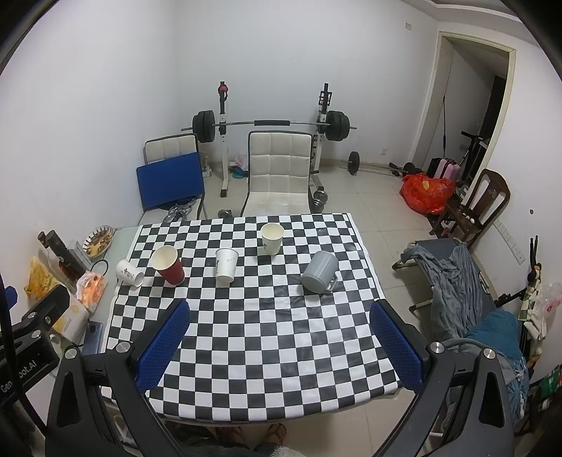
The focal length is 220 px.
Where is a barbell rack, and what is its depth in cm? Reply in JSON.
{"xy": [270, 123], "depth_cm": 184.4}
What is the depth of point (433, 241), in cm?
145.8
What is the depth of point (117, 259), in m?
0.679
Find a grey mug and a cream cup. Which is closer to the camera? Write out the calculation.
Grey mug: at (320, 271), depth ≈ 60.0 cm
Cream cup: at (271, 238), depth ≈ 66.6 cm
Comparison: 60.0 < 66.6
Closer: grey mug
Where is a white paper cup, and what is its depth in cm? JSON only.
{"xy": [129, 272], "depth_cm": 57.7}
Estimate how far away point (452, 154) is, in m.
2.485
